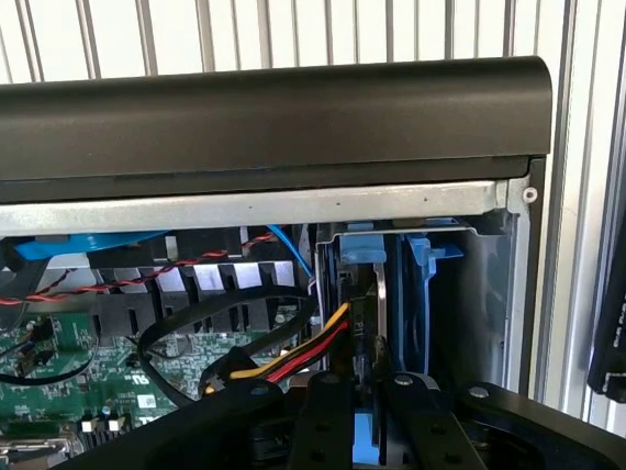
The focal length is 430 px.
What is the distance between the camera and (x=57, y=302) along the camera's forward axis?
33.0 centimetres

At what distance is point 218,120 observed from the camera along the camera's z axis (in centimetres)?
13.5

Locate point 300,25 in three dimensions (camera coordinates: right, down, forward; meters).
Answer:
(-0.008, -0.141, 0.288)

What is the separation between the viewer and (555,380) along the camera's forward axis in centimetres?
35.3

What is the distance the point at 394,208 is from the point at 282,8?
0.21 metres

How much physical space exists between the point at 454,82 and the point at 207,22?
218mm

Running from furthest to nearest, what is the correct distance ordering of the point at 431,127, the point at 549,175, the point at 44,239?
the point at 549,175 → the point at 44,239 → the point at 431,127

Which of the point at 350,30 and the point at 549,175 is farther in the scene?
the point at 549,175

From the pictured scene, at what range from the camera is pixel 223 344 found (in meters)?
0.33

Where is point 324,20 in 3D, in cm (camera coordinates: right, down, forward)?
(0.8, -14.4, 28.6)

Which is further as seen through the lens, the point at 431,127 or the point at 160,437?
the point at 431,127

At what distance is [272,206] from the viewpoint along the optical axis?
141 millimetres

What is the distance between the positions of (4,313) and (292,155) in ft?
0.43

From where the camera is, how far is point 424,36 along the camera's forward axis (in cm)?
28.6

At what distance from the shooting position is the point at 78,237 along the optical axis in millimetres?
154

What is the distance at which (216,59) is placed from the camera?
0.30 metres

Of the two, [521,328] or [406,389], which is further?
[521,328]

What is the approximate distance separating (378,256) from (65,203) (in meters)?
0.11

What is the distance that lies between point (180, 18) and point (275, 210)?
0.22m

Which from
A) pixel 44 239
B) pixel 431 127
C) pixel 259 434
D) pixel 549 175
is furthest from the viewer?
pixel 549 175

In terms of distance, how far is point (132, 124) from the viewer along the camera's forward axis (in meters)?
0.14

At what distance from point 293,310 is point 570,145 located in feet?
0.76

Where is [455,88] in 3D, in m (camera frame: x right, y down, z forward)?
(0.044, -0.045, 0.131)
